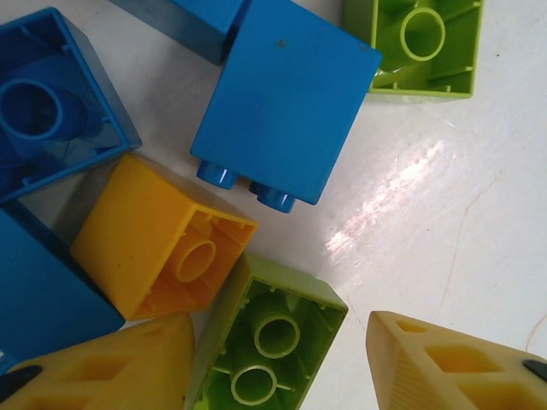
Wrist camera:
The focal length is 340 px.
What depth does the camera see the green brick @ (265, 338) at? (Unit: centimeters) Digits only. 9.8
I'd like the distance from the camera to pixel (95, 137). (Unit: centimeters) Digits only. 8.7
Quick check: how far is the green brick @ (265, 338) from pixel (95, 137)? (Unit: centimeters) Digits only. 7.3
